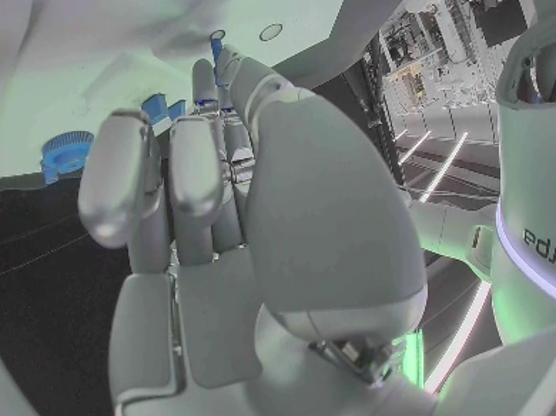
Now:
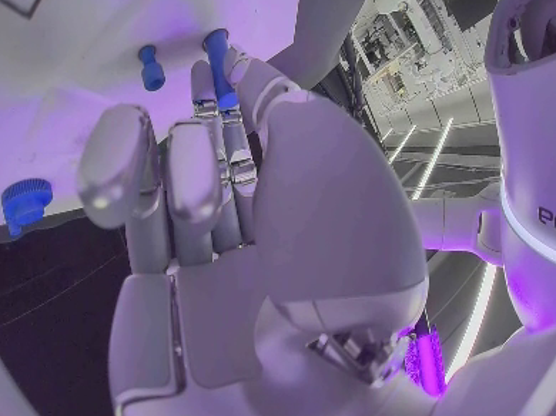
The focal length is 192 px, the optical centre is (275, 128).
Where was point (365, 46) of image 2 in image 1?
[389, 41]
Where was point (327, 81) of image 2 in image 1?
[349, 73]
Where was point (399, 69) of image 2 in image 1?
[421, 71]
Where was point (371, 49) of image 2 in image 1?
[394, 45]
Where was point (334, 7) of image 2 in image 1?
[369, 13]
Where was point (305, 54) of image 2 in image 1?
[336, 48]
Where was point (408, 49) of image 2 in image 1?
[432, 52]
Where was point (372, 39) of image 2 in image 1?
[397, 35]
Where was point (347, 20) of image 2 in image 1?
[377, 23]
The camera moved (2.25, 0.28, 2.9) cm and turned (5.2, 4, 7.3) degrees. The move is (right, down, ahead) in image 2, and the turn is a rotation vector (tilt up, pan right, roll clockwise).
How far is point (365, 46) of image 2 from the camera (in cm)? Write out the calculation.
Same point in image 1: (389, 41)
Lens distortion: too large to triangulate
Depth ≈ 289.0 cm
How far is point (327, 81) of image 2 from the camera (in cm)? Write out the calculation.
Same point in image 1: (349, 73)
Lens distortion: too large to triangulate
Depth ≈ 68.9 cm
